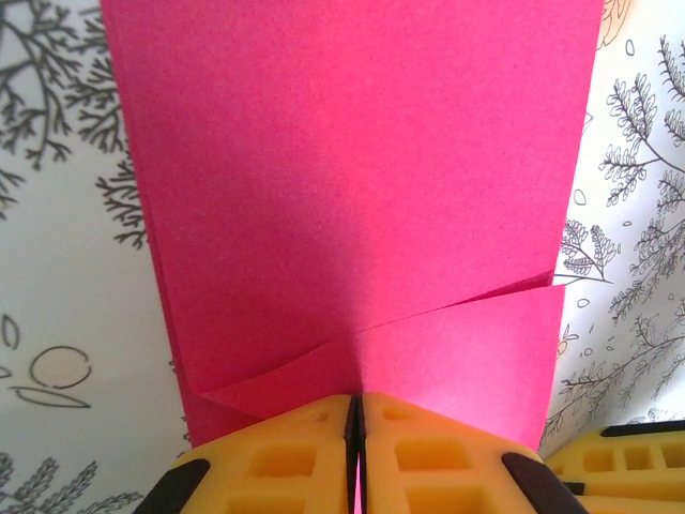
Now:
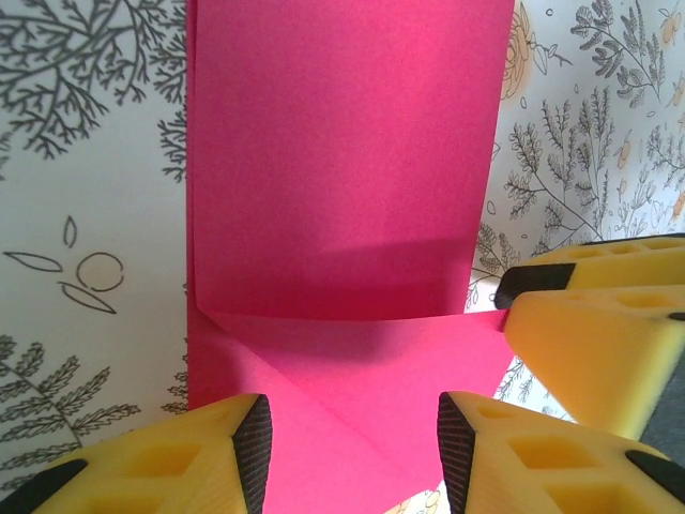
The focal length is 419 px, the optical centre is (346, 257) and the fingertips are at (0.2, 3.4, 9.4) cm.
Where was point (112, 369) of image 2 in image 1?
[100, 463]
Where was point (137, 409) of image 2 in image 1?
[138, 495]
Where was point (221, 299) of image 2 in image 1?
[219, 372]
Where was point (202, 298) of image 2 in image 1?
[196, 374]
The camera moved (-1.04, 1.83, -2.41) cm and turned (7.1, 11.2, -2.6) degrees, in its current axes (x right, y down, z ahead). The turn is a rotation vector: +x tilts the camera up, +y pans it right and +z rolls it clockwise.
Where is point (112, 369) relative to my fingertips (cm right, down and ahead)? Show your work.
Match in image 1: (100, 463)
Lens distortion: small
Without the rotation = (100, 463) rotated by (-7.1, -11.2, 2.6) degrees = (-67, 557)
Shift in y = 557 - 369 = 188 px
Pixels from centre = 557 - 257 = 300 px
Depth = (focal length * move down - pixels from centre * move ahead) / shift = (419 * 1.83 - 300 * (-2.41)) / 188 = (766.77 - (-723)) / 188 = 1489.77 / 188 = 7.9 cm
Right of the camera = (x - centre x) * depth / focal length = (112 - 346) * 7.9 / 419 = -4.4 cm
Down from the camera = (y - centre y) * depth / focal length = (369 - 257) * 7.9 / 419 = 2.1 cm
Offset = (right, down, depth) - fingertips = (-4.4, 2.1, 7.9) - (0.2, 3.4, 9.4) = (-4.6, -1.3, -1.5) cm
Would the fingertips close on that exact spot? no
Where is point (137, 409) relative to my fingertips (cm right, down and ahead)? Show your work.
Match in image 1: (138, 495)
Lens distortion: small
Without the rotation = (138, 495) rotated by (-7.1, -11.2, 2.6) degrees = (-19, 596)
Shift in y = 596 - 409 = 187 px
Pixels from centre = 596 - 257 = 339 px
Depth = (focal length * move down - pixels from centre * move ahead) / shift = (419 * 1.83 - 339 * (-2.41)) / 187 = (766.77 - (-816.99)) / 187 = 1583.76 / 187 = 8.5 cm
Right of the camera = (x - centre x) * depth / focal length = (137 - 346) * 8.5 / 419 = -4.2 cm
Down from the camera = (y - centre y) * depth / focal length = (409 - 257) * 8.5 / 419 = 3.1 cm
Offset = (right, down, depth) - fingertips = (-4.2, 3.1, 8.5) - (0.2, 3.4, 9.4) = (-4.4, -0.3, -0.9) cm
Would the fingertips close on that exact spot? maybe
